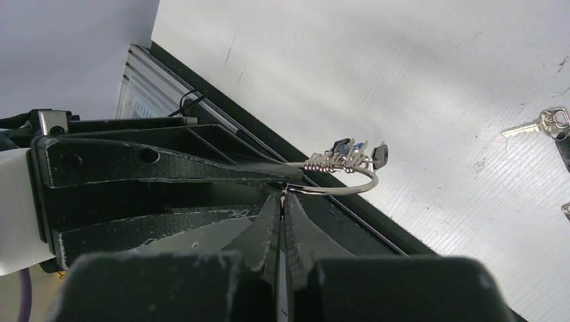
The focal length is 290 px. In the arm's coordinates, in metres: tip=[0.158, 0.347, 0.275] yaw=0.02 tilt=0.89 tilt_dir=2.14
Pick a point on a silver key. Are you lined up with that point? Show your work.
Silver key: pixel (549, 124)
Going straight down, the gripper lands at: (396, 150)
Offset right in the picture ≈ 0.142 m
Offset up in the picture ≈ 0.035 m
Picture right, in the arm's axes = (cos(yaw), sin(yaw)) = (cos(0.02), sin(0.02)) = (1.000, 0.020)
Picture up, in the arm's axes = (-sin(yaw), cos(yaw)) = (-0.020, 1.000)
Move = offset right × picture right + offset up × picture up = 0.142 × (1.000, 0.020) + 0.035 × (-0.020, 1.000) = (0.141, 0.038) m
Target = tip + move = (0.158, 0.347) + (0.141, 0.038) = (0.299, 0.385) m
Length of the move = √(0.141² + 0.038²) = 0.146 m
Lined up (within 0.02 m)? 0.146 ≥ 0.02, so no
